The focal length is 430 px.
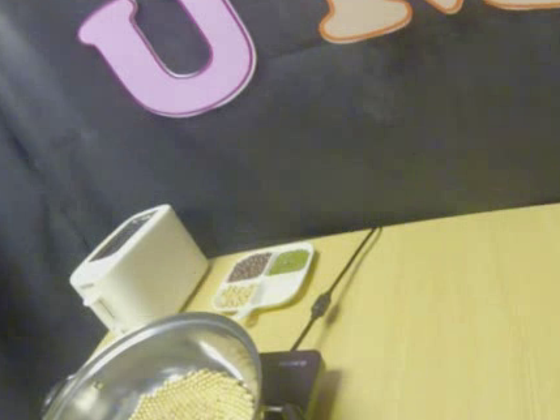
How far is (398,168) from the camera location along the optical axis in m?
0.607

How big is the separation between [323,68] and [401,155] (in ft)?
0.596

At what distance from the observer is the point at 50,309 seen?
0.754 meters

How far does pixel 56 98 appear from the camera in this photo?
2.135ft

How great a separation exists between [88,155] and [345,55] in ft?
1.530

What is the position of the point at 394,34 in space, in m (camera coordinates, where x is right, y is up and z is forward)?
(0.137, 0.271, 0.496)

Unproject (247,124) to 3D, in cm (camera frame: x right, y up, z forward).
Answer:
(-5.0, 14.8, 62.4)

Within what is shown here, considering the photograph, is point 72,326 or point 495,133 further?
point 72,326

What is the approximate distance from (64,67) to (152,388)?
1.959ft

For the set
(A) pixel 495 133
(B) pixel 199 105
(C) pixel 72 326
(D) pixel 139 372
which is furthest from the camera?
(C) pixel 72 326

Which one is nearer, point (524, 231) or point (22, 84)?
point (524, 231)

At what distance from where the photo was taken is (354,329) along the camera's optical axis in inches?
19.12

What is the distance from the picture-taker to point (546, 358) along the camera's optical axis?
326 millimetres

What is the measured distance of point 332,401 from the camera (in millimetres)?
393

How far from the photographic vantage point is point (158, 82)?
1.985 feet

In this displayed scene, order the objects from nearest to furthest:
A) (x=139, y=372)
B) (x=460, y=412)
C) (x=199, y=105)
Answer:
(x=460, y=412) < (x=139, y=372) < (x=199, y=105)

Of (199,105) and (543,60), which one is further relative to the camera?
(199,105)

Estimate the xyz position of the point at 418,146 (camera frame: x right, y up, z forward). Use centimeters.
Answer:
(19.2, 11.1, 57.8)

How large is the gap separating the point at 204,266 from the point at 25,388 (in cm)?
48.6

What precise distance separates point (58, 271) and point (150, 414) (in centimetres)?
50.9

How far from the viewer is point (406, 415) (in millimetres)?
338

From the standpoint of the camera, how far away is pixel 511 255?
49.5 centimetres

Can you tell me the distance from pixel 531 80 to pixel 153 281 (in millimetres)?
635
